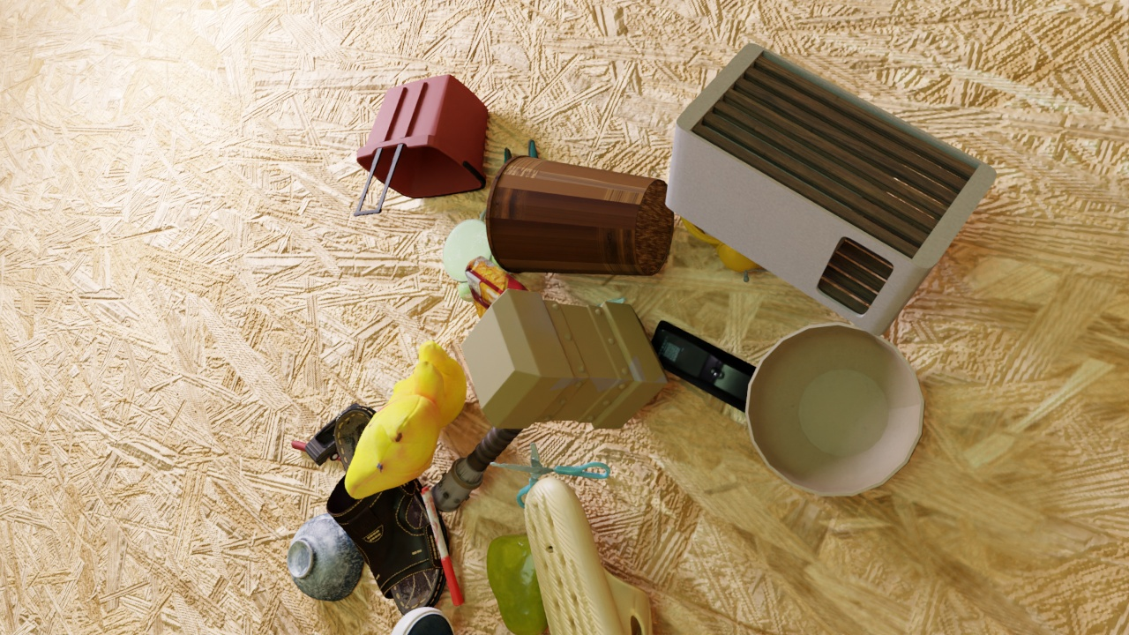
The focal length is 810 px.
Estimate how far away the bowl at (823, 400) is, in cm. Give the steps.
Edge pixels: (745, 410), (923, 410)
Real size across the line of sight ~ 16.0 cm
Size in the image = 923 - 745 = 178 px
Distance = focal length * real size / size in the image = 810 * 16.0 / 178 = 72.8 cm
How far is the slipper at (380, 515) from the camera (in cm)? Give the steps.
Edge pixels: (333, 434), (441, 596)
Real size across the line of sight ~ 23.5 cm
Size in the image = sqrt((441 - 333)**2 + (596 - 434)**2) = 195 px
Distance = focal length * real size / size in the image = 810 * 23.5 / 195 = 97.6 cm
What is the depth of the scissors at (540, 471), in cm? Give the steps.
Edge pixels: (516, 499), (610, 467)
Real size across the line of sight ~ 10.4 cm
Size in the image = sqrt((610 - 516)**2 + (499 - 467)**2) = 99 px
Distance = focal length * real size / size in the image = 810 * 10.4 / 99 = 85.1 cm
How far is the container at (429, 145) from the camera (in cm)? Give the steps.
Edge pixels: (353, 214), (485, 105)
Real size across the line of sight ~ 21.5 cm
Size in the image = sqrt((485 - 353)**2 + (214 - 105)**2) = 171 px
Distance = focal length * real size / size in the image = 810 * 21.5 / 171 = 101.8 cm
